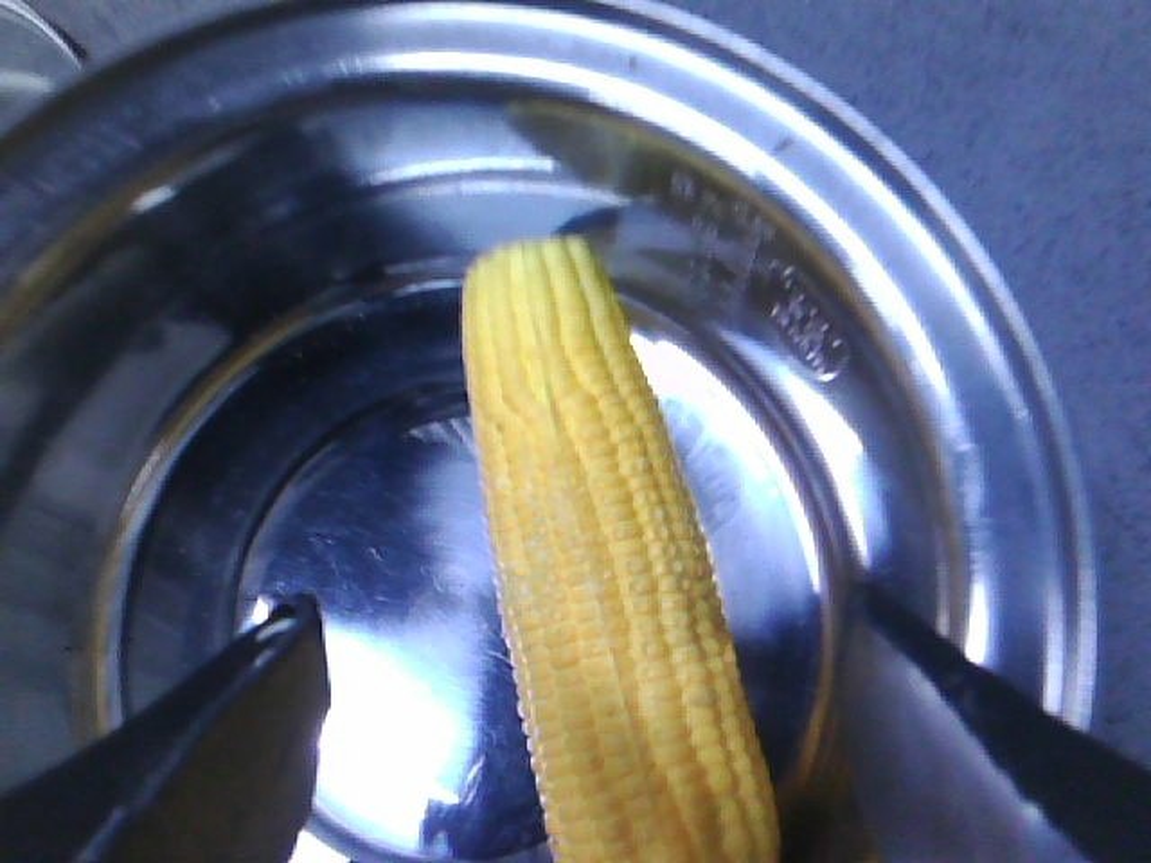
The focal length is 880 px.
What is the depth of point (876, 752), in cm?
10.1
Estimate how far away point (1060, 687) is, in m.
0.141
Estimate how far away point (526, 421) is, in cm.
19.7
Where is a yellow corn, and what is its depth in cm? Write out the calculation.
Position in the image: (601, 576)
Edges: (498, 586), (705, 539)
Size in the image = √((705 - 498)² + (586 - 539)²) = 212 px
Real size ≈ 4.6 cm
Distance = focal length × real size / size in the image = 880 × 4.6 / 212 = 19.1 cm
